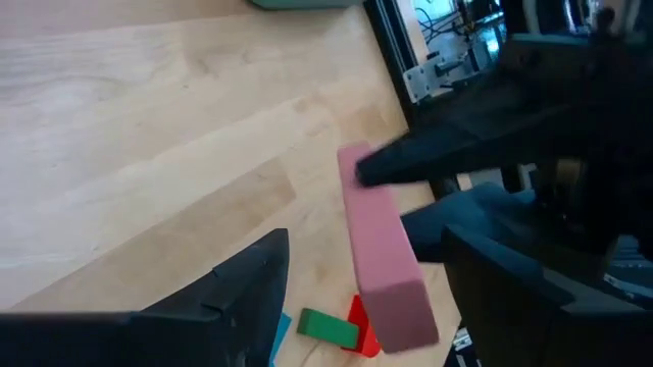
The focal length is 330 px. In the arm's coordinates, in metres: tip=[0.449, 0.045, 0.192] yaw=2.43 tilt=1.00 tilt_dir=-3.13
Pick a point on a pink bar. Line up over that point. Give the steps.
Pink bar: at (389, 273)
Where the gripper would land: (137, 256)
Error right in the picture: about -0.024 m (as if seen from straight overhead; perspective puts the point's pixel right of the landing spot)
Error up in the picture: about -0.009 m
Picture right, in the arm's axes = (cos(yaw), sin(yaw)) = (cos(2.43), sin(2.43)) = (-0.757, 0.653)
Picture up, in the arm's axes = (-sin(yaw), cos(yaw)) = (-0.653, -0.757)
Move = error right * picture right + error up * picture up = -0.024 * (-0.757, 0.653) + (-0.009) * (-0.653, -0.757) = (0.024, -0.009) m
Target = tip + move = (0.449, 0.045) + (0.024, -0.009) = (0.473, 0.036) m
Distance to move = sqrt(0.024^2 + (-0.009)^2) = 0.026 m
Lined up to begin with (within 0.02 m)? 0.026 >= 0.02, so no
